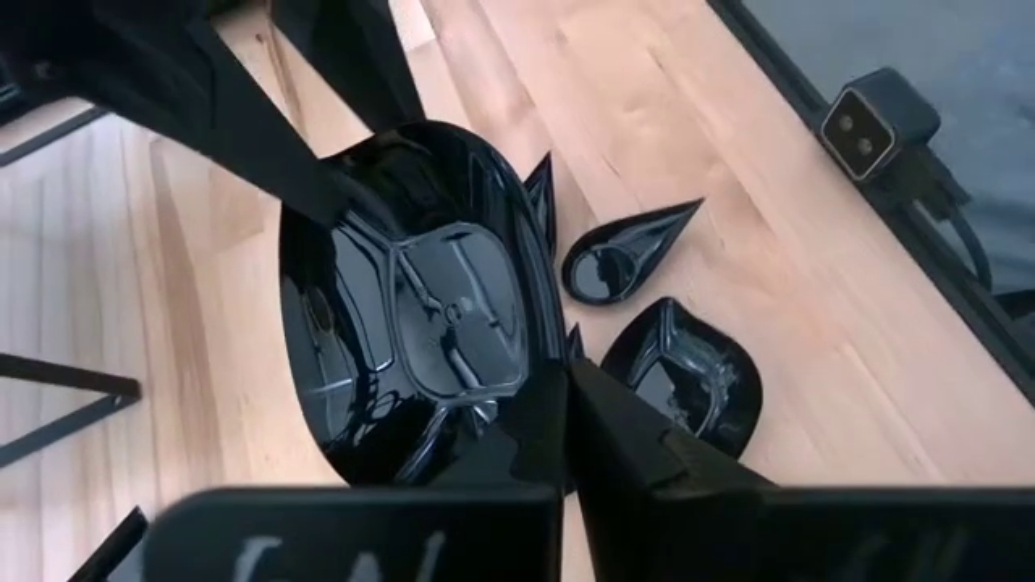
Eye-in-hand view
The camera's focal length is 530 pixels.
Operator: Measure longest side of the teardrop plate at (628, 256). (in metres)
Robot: 0.079m
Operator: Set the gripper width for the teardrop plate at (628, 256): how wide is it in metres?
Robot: 0.040m
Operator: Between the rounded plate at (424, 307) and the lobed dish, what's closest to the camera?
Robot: the rounded plate
